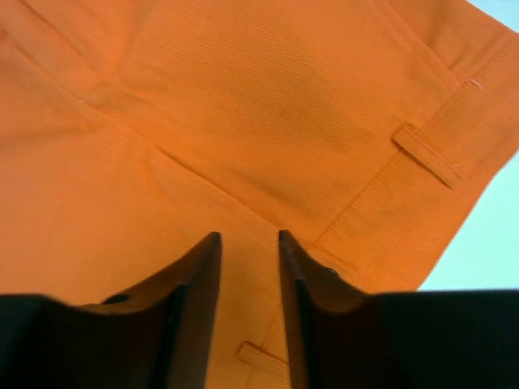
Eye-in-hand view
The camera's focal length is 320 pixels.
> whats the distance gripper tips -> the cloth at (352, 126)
Approx. 12.0 cm
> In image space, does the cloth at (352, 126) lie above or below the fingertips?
Above
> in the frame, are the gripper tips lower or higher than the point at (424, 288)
Higher
